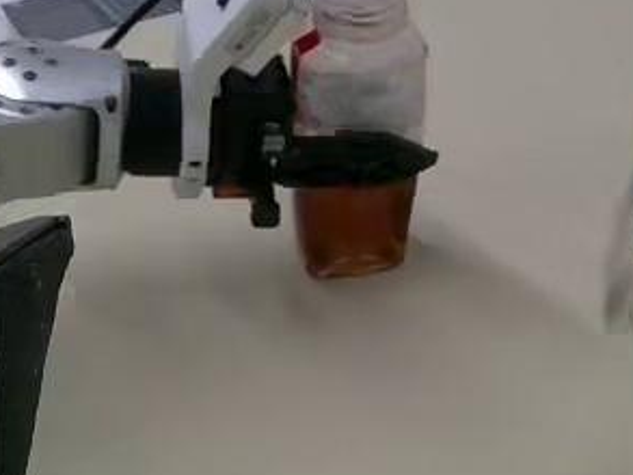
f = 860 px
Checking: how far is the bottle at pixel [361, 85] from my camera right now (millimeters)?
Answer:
Roughly 367 mm
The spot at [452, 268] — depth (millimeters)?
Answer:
Roughly 412 mm
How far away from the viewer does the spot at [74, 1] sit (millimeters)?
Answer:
Roughly 1057 mm
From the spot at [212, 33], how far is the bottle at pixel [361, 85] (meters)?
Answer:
Roughly 0.071 m
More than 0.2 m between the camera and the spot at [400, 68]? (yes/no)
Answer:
Yes
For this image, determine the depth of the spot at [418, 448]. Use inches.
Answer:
Roughly 13.2 in
